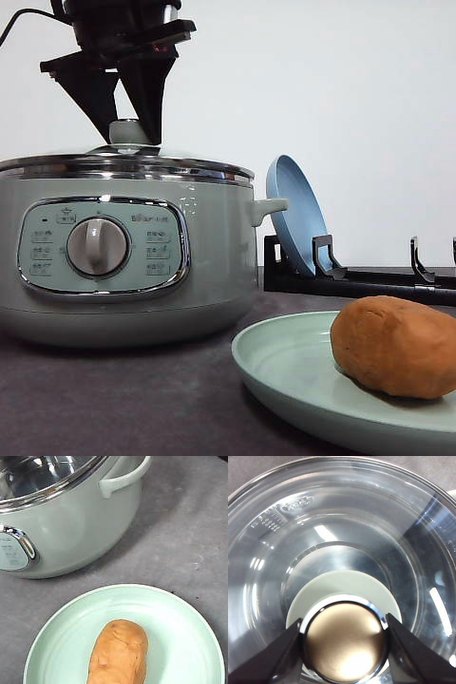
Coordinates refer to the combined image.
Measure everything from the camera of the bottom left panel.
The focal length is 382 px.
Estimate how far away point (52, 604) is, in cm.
46.9
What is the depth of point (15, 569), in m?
0.440
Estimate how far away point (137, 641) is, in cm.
36.2
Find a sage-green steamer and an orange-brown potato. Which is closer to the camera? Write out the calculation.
Sage-green steamer: at (64, 536), depth ≈ 41.0 cm
Orange-brown potato: at (118, 662), depth ≈ 35.1 cm
Comparison: 35.1 < 41.0
Answer: orange-brown potato
